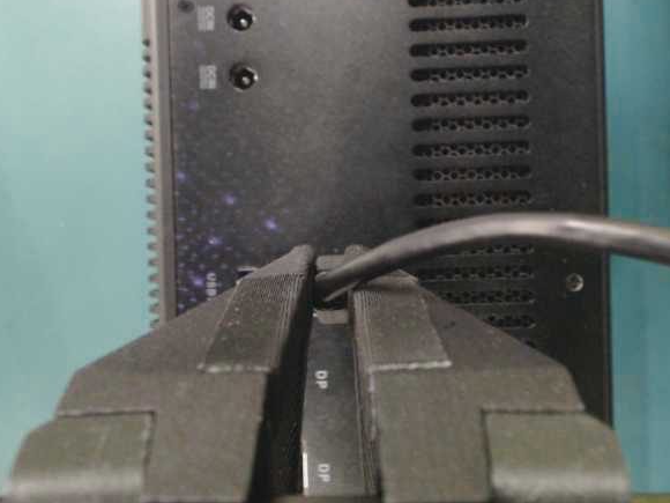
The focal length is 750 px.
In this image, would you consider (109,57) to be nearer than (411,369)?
No

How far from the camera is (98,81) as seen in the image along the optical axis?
341 millimetres

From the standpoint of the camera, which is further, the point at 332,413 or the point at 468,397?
the point at 332,413

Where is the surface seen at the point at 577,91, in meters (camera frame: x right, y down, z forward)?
(0.058, -0.038, 0.180)

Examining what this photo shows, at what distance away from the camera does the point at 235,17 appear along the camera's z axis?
7.27 inches

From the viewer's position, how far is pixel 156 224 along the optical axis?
0.187 m

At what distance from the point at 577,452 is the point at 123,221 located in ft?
0.977

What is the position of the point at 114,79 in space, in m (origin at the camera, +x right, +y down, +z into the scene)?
(-0.099, -0.078, 0.340)

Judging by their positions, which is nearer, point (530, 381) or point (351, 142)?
point (530, 381)

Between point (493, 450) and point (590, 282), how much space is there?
114 mm

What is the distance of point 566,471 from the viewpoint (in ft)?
0.250

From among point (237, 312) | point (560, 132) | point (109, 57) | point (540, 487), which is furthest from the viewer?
point (109, 57)

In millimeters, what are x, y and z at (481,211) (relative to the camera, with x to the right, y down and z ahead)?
(36, -10, 184)

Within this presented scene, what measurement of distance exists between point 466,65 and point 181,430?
0.421ft

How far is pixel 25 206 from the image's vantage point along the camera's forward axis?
0.353 meters

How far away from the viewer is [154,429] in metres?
0.083

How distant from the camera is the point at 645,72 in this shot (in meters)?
0.332

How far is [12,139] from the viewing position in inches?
13.80

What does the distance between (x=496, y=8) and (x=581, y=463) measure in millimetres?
132

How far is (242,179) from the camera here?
0.609ft

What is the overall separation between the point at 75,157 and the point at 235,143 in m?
0.188

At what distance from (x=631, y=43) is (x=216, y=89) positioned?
0.223m

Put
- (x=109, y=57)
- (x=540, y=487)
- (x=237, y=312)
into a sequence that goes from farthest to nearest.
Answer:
(x=109, y=57) > (x=237, y=312) > (x=540, y=487)
